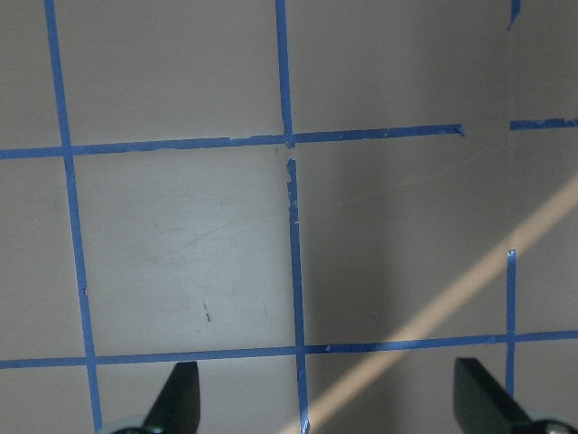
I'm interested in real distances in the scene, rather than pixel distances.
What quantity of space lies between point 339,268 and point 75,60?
0.359 m

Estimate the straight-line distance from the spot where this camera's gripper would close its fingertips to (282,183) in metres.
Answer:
0.312

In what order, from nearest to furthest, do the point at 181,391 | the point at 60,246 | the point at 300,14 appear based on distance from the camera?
the point at 181,391, the point at 300,14, the point at 60,246

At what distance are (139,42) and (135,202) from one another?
16.8cm

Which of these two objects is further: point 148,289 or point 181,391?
point 148,289

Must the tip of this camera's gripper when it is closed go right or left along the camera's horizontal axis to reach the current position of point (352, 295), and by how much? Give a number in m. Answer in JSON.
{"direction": "right", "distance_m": 0.057}

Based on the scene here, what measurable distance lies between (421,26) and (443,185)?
16.8 cm

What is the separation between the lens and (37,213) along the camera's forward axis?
0.460m

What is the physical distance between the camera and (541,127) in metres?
0.448

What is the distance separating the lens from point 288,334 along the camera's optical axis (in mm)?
479

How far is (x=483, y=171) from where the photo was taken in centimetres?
45.5

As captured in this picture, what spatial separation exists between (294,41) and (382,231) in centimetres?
22.3

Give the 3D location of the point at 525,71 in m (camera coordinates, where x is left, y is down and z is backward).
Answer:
(-0.247, -0.155, -0.441)

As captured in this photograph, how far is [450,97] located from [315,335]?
0.300 meters

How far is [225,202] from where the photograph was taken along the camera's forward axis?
459 millimetres

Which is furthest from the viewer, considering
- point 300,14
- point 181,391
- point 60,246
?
point 60,246

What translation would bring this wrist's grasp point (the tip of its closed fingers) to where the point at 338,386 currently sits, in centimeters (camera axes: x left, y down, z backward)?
(-4.2, 13.8, -32.7)

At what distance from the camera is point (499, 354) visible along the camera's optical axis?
48.2 centimetres

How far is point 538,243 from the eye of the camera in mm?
465

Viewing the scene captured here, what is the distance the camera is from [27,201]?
0.458 meters

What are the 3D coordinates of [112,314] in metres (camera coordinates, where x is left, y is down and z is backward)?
(0.203, 0.108, -0.475)

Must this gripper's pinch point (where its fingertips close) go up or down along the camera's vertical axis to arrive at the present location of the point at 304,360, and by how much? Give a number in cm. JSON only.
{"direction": "down", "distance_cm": 10.6}

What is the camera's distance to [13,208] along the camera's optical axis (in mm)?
459

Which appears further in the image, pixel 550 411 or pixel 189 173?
pixel 550 411

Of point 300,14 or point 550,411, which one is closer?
point 300,14

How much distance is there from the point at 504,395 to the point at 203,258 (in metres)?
0.384

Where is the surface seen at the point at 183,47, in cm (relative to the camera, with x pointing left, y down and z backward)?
(11.3, -17.9, -43.8)
